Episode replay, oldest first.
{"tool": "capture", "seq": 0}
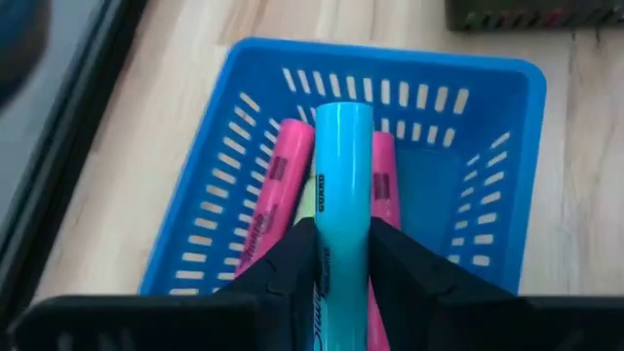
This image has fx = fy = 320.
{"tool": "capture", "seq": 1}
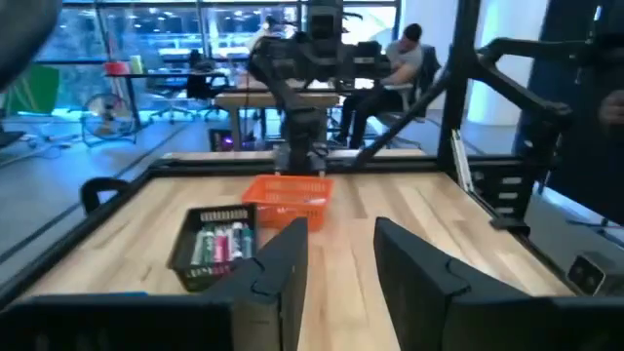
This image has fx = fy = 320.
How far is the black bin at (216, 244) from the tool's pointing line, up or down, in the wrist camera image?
20.3 cm down
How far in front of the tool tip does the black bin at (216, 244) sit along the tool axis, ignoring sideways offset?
32.2 cm
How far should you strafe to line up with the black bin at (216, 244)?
16.0 cm left
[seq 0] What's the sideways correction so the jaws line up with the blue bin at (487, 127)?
5.5 cm right
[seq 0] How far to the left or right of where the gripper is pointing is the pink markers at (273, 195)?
2.9 cm left
